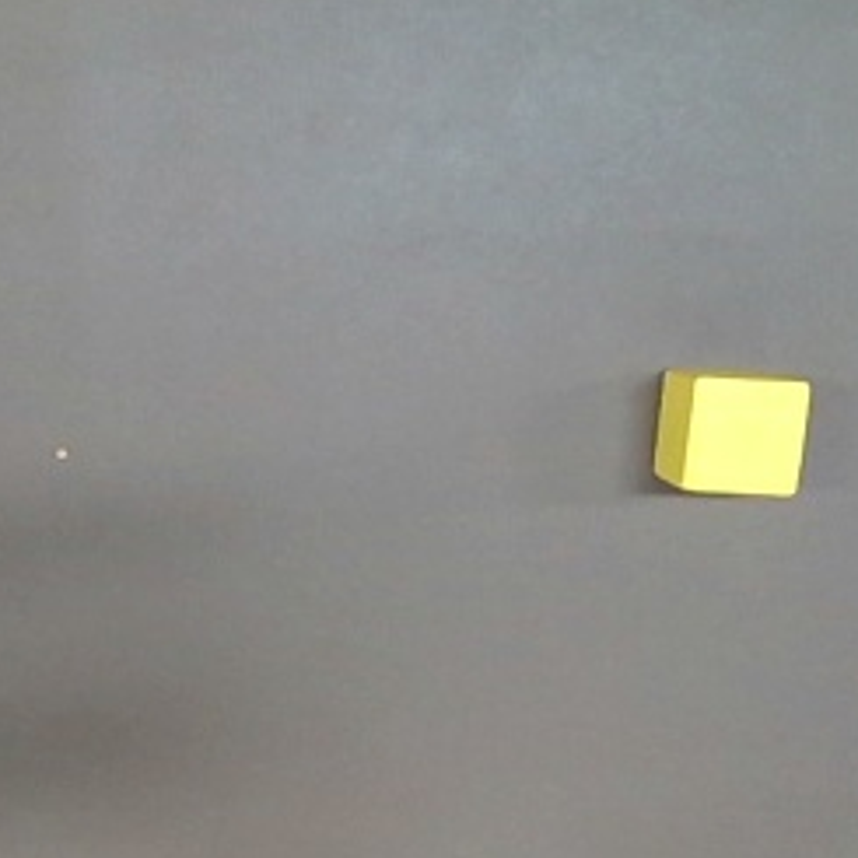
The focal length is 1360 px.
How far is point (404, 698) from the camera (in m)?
0.650
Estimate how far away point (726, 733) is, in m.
0.652
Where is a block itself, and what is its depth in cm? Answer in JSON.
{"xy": [730, 432], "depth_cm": 57.3}
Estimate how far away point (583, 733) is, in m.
0.653
